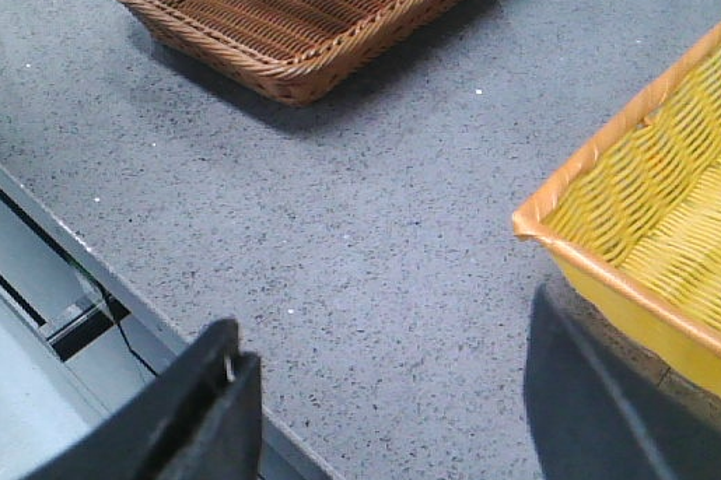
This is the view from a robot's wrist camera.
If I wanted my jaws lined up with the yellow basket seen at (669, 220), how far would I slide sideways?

right by 174 millimetres

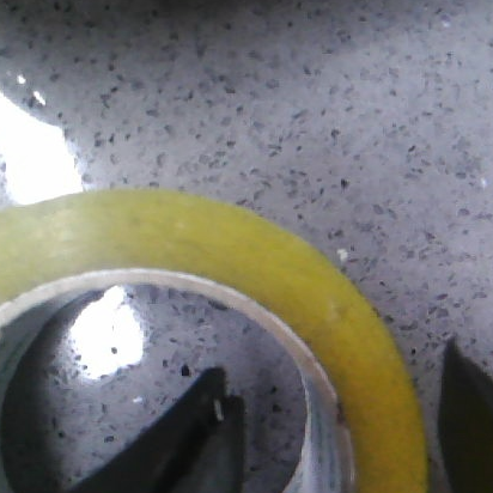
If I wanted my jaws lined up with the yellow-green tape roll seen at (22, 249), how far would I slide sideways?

left by 56 millimetres

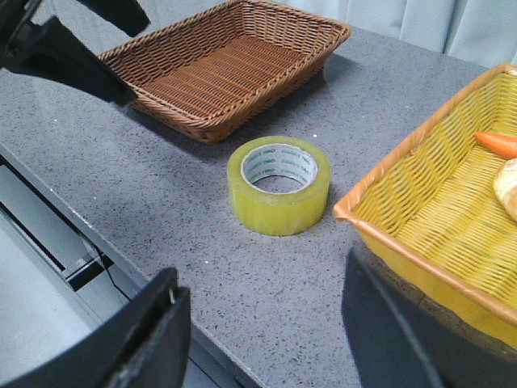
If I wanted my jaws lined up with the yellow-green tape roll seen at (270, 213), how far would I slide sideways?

right by 9 millimetres

